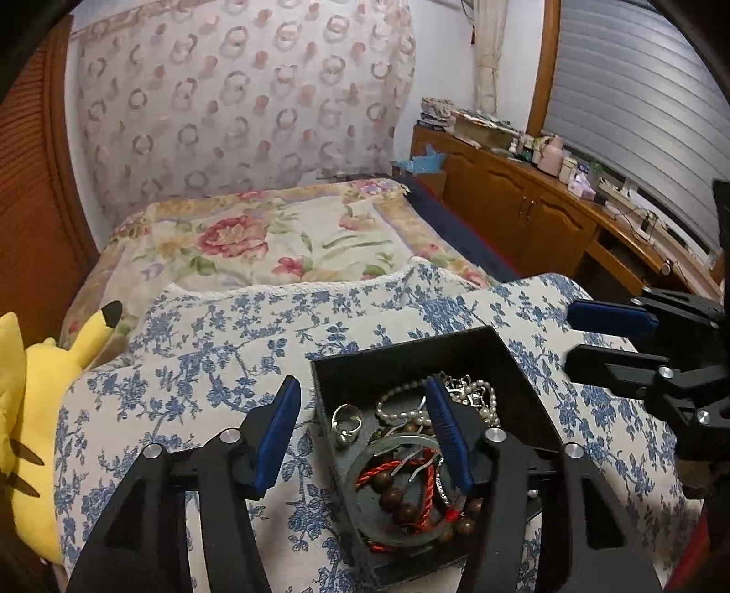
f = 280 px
The surface at 312,209 lies at a distance from the surface at 418,542 of about 107.7 centimeters.
The surface at 428,449 lies at a distance from the surface at 242,91 of about 192.6 centimeters.
The surface at 587,357 lies at a distance from the surface at 267,167 of about 197.9 centimeters.
